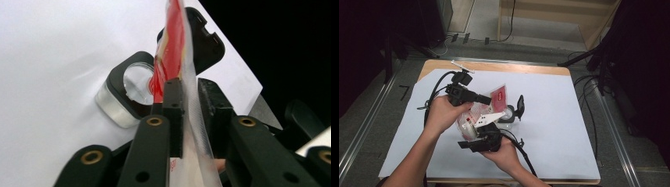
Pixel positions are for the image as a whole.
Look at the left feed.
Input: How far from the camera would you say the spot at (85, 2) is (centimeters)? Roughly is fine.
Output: 31 centimeters
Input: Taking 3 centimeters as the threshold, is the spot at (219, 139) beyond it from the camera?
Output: yes
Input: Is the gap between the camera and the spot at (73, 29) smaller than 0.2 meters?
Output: no
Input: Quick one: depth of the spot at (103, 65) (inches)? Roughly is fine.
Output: 12 inches
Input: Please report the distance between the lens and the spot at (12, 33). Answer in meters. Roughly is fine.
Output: 0.24 meters
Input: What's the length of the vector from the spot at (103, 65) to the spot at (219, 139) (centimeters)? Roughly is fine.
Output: 26 centimeters
